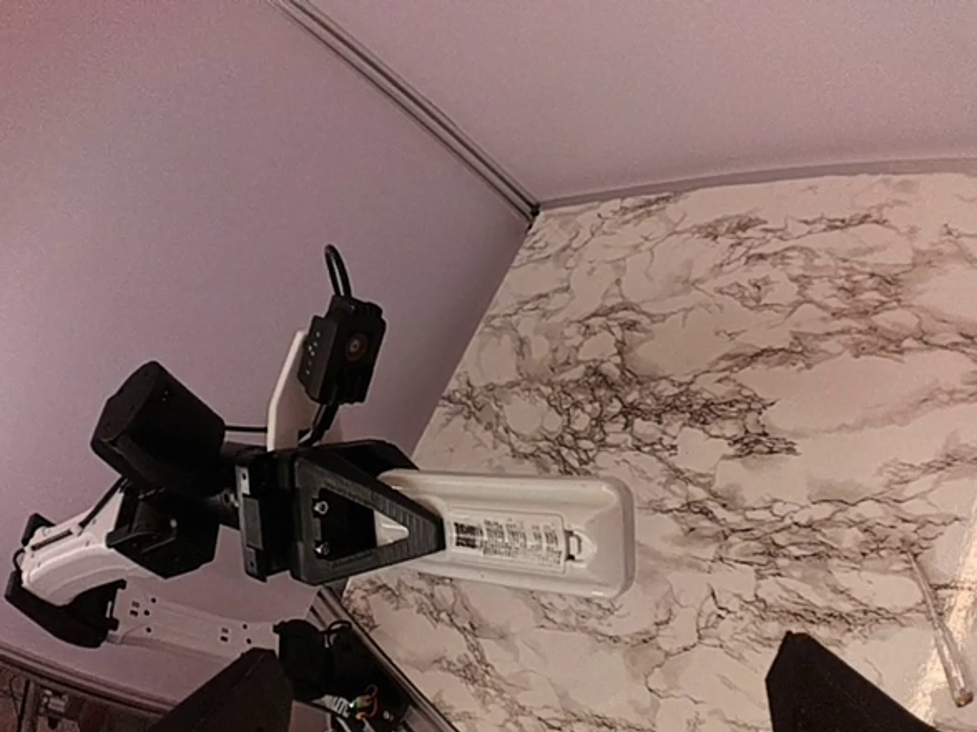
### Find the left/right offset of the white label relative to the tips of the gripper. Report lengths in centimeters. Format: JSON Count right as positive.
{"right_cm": -0.5}

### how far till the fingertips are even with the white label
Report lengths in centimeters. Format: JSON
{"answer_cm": 11.5}

